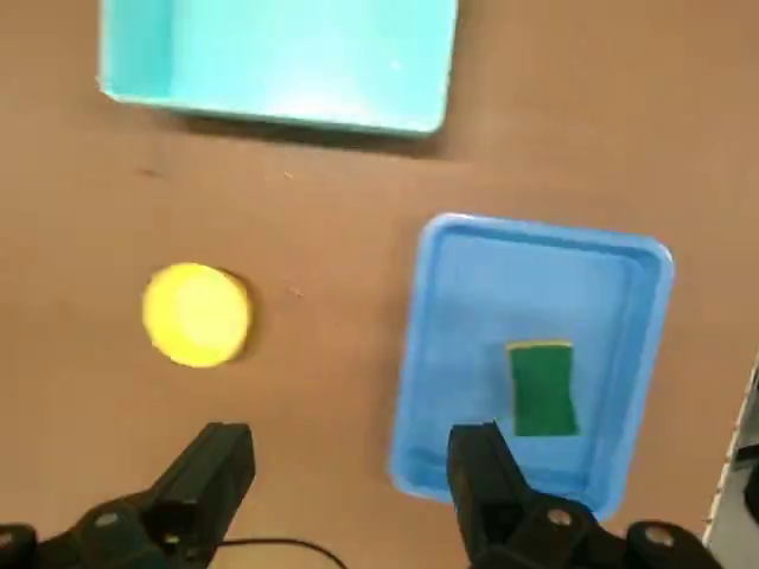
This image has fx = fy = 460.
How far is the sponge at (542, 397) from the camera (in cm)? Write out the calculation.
Physical span ~ 10.6 cm
Edge pixels: (539, 342), (545, 435)
Apparent span = sqrt((545 - 539)**2 + (435 - 342)**2) = 93 px
Depth = focal length * physical span / apparent span = 460 * 10.6 / 93 = 52.4 cm
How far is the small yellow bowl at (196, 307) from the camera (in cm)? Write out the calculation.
Physical span ~ 12.2 cm
Edge pixels: (143, 300), (247, 330)
Apparent span = sqrt((247 - 143)**2 + (330 - 300)**2) = 108 px
Depth = focal length * physical span / apparent span = 460 * 12.2 / 108 = 52.0 cm
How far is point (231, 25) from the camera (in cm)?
49.9
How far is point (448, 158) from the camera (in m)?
0.500
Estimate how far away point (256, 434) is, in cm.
57.9
